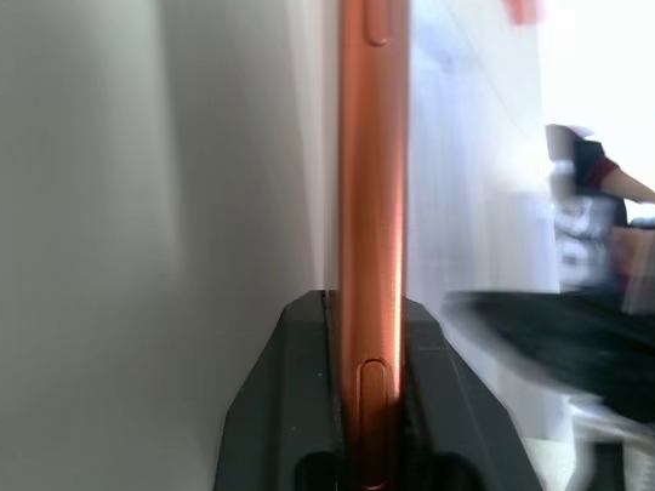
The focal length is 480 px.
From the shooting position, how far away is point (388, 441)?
63 millimetres

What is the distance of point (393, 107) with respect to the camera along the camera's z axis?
65 millimetres

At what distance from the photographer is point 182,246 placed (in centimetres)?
10.1

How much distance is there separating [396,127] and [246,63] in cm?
8.0

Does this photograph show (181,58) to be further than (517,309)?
No

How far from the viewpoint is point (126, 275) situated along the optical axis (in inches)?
3.49

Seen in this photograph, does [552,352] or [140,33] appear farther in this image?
[552,352]

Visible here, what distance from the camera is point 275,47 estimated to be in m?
0.144

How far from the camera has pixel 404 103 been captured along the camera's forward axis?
0.066m

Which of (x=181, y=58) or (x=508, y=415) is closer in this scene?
(x=508, y=415)

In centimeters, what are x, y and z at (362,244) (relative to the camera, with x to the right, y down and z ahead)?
(0.4, 0.0, 6.3)

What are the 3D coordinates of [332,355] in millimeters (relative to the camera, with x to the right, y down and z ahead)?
(1, 16, 69)

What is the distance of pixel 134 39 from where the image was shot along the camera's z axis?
98 millimetres

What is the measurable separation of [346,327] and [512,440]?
2.5 cm

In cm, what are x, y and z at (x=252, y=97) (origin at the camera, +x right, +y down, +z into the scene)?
(-2.0, -4.0, 13.1)

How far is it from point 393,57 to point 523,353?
117 millimetres

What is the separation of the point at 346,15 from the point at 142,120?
0.168 feet

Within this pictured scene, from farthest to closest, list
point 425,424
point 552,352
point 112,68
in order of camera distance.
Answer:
point 552,352
point 112,68
point 425,424

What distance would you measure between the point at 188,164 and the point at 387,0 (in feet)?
0.190

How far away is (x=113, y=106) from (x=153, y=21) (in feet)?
0.083

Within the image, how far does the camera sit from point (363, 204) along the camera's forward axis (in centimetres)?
6.4

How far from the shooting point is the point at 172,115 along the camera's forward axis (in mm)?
104

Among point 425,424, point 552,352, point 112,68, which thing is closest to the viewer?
point 425,424
